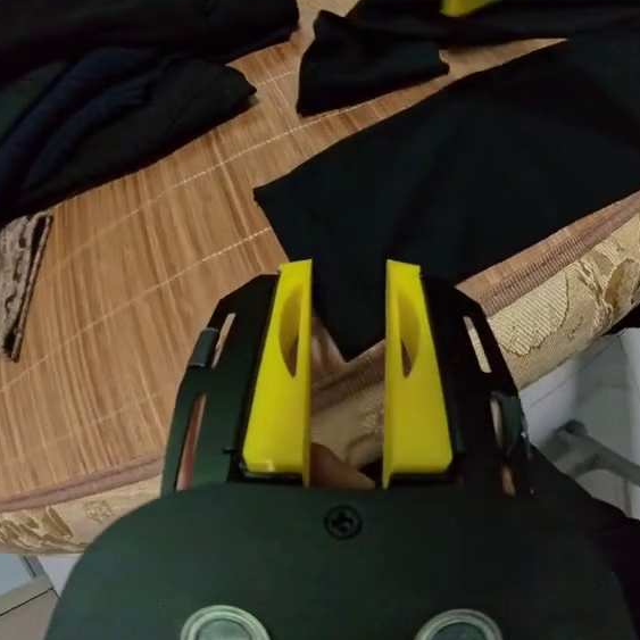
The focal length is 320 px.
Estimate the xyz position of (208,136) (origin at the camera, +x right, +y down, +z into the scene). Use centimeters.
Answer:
(-9.0, -14.0, 21.6)

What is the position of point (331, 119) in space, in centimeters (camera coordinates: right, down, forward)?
(0.7, -14.7, 20.6)

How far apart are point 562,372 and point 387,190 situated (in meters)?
0.770

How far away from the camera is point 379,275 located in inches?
7.29

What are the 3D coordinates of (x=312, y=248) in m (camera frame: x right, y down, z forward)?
(-0.005, -0.043, 0.191)

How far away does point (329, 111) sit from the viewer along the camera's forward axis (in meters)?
0.208

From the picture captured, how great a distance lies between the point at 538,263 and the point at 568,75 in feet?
0.675

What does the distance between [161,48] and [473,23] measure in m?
0.287

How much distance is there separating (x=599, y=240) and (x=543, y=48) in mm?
211

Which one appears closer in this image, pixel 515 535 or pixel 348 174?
pixel 515 535

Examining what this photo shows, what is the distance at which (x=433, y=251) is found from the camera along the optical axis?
18.3 cm

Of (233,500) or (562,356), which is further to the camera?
(562,356)

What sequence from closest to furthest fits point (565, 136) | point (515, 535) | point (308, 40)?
point (515, 535) → point (565, 136) → point (308, 40)

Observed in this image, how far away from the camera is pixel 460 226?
181 millimetres

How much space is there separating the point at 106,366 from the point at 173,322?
0.214 ft

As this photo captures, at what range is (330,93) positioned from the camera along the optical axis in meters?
0.201

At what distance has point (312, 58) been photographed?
0.646 ft

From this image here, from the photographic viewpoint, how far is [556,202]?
0.174 meters

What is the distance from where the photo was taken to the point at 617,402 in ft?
2.077

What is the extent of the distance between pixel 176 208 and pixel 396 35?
0.226 meters

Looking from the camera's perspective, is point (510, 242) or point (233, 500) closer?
point (233, 500)

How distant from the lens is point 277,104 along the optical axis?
0.703 ft

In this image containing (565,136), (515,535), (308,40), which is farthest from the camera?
(308,40)
